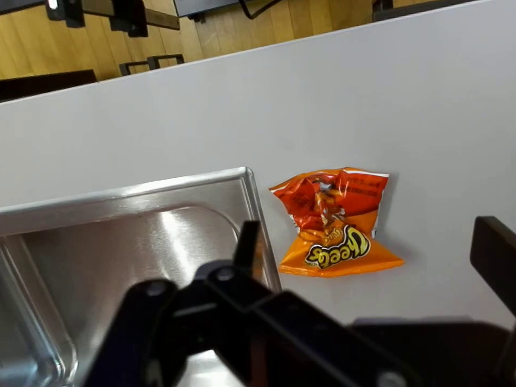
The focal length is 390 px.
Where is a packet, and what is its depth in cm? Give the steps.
Location: (329, 198)
Edges: (329, 169), (342, 275)
Size in pixels = sqrt((342 - 329)^2 + (275 - 169)^2) = 107 px
Actual size ≈ 10.6 cm
Depth = focal length * actual size / size in pixels = 390 * 10.6 / 107 = 38.6 cm
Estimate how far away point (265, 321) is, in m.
0.090
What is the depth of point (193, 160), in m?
0.413
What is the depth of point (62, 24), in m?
1.291
